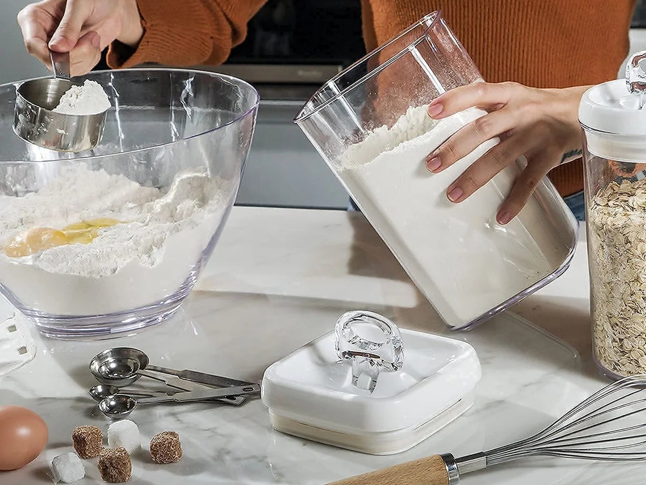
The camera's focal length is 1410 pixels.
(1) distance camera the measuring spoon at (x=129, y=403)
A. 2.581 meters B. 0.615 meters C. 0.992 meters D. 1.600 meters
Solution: C.
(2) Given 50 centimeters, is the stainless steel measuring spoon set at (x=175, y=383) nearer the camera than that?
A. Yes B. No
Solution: B.
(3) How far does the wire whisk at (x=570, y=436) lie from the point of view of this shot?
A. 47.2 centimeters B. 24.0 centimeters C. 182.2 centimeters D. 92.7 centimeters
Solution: D.
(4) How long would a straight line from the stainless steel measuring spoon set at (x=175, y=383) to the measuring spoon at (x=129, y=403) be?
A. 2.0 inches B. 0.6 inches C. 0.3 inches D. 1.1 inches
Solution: A.
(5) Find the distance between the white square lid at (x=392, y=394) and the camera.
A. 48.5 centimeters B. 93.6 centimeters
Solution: B.
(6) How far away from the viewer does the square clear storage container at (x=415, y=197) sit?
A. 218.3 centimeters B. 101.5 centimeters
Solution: B.
